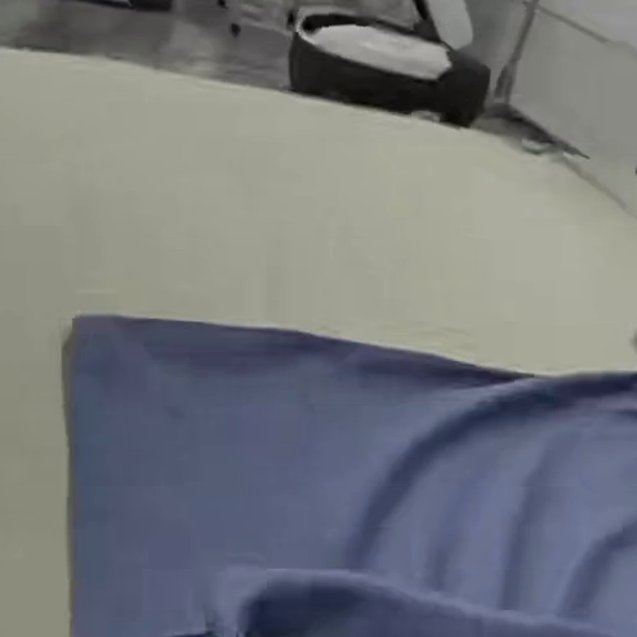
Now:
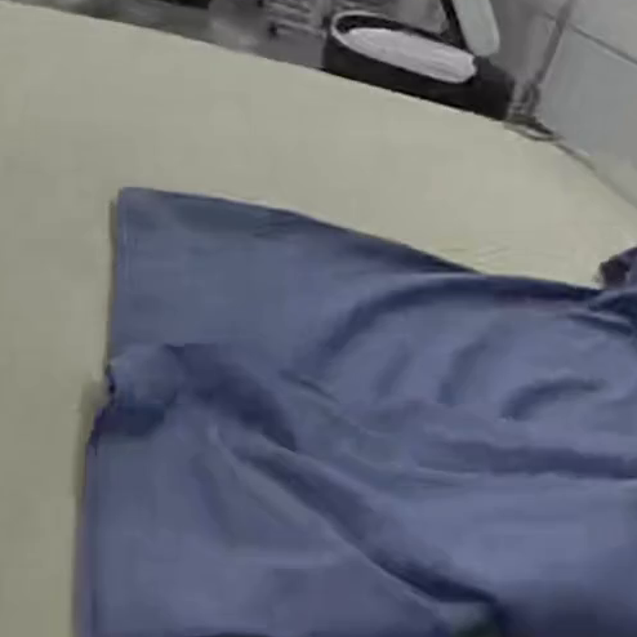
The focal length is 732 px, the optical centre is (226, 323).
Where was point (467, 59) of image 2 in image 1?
[441, 53]
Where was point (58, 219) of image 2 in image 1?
out of view
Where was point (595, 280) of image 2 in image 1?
out of view
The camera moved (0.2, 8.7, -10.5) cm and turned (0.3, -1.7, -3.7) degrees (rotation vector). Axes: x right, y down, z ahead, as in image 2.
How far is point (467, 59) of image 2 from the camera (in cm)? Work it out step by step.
In image 1: (441, 53)
Lens distortion: too large to triangulate
Depth by eye ≈ 247.0 cm
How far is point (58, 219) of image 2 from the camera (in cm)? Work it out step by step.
In image 1: out of view, so can't triangulate
Depth by eye ≈ 46.3 cm
